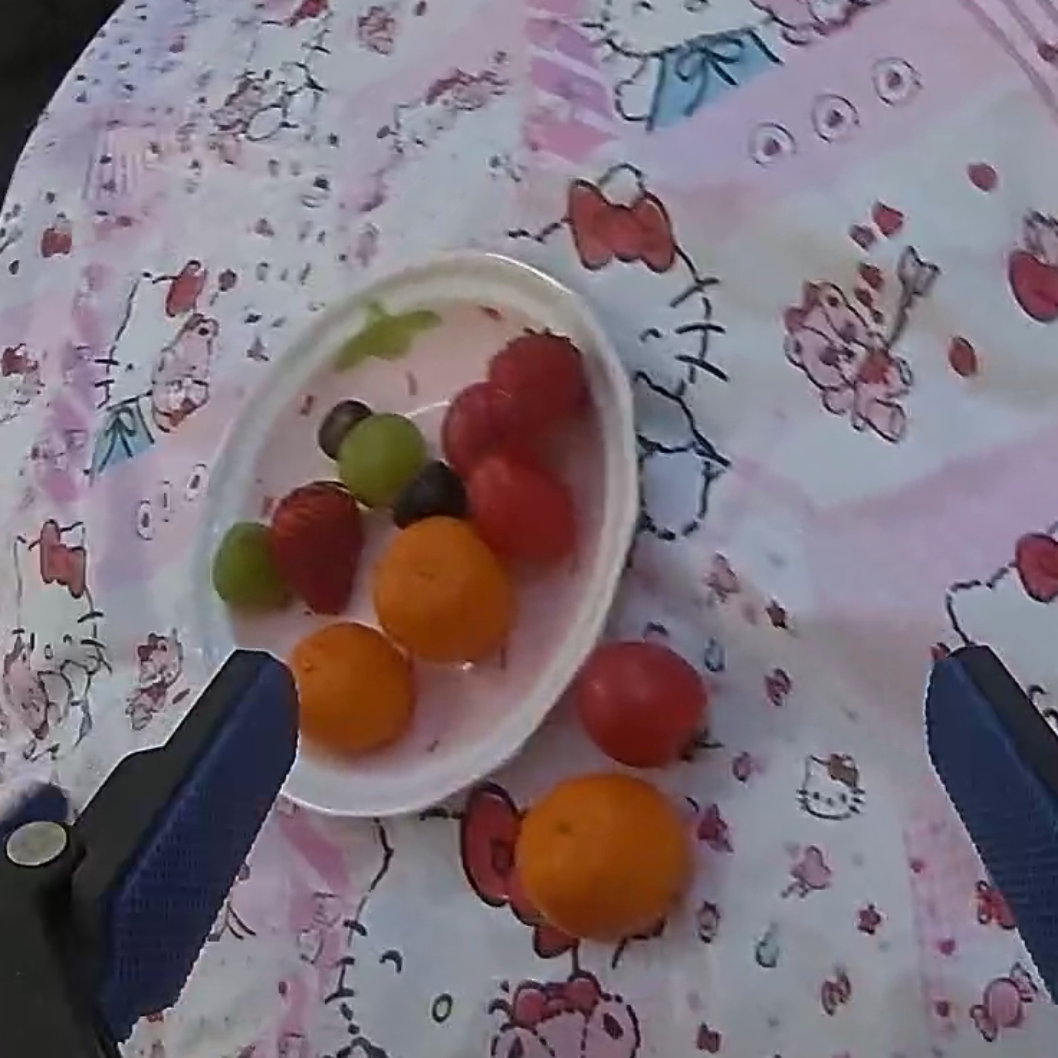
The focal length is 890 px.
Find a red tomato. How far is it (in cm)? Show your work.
Location: (643, 699)
Edge pixels: (592, 654), (686, 748)
Span in the image = √((686 - 592)² + (748 - 654)²) = 133 px
True span ≈ 3.5 cm
Depth = focal length · true span / span in the image = 890 · 3.5 / 133 = 23.4 cm
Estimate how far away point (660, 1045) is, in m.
0.18
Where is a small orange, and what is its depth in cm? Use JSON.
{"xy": [603, 843], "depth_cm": 19.5}
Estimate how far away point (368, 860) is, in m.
0.26
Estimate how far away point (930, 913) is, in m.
0.17
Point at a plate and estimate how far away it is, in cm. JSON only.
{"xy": [427, 324], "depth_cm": 33.1}
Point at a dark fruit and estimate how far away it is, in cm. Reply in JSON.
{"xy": [434, 492], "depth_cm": 28.6}
